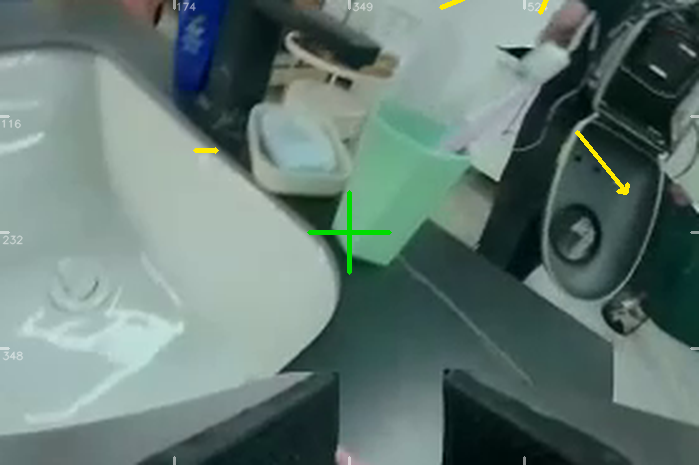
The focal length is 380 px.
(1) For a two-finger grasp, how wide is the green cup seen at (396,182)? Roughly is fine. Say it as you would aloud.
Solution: fifty-seven millimetres
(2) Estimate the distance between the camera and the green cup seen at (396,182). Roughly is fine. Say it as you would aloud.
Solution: two hundred twelve millimetres
